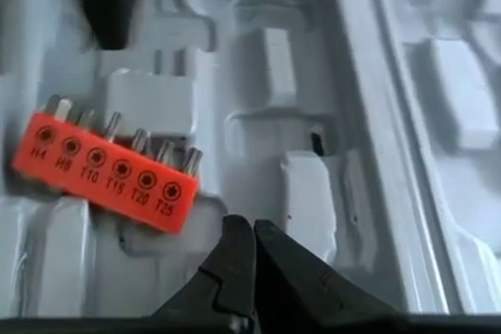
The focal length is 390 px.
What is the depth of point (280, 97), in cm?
13.6
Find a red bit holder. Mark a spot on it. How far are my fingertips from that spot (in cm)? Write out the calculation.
Where the fingertips would meet: at (256, 239), depth ≈ 10.9 cm
Red bit holder: at (105, 178), depth ≈ 11.5 cm
Ahead = object depth − fingertip depth = 11.5 − 10.9 = 0.6 cm
Right of the fingertips ≈ -4.4 cm
Down from the fingertips ≈ -1.7 cm
Total distance = √(ahead² + right² + down²) = √(0.6² + (-4.4)² + (-1.7)²) = 4.8 cm
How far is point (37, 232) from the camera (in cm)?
11.1
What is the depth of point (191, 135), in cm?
12.5
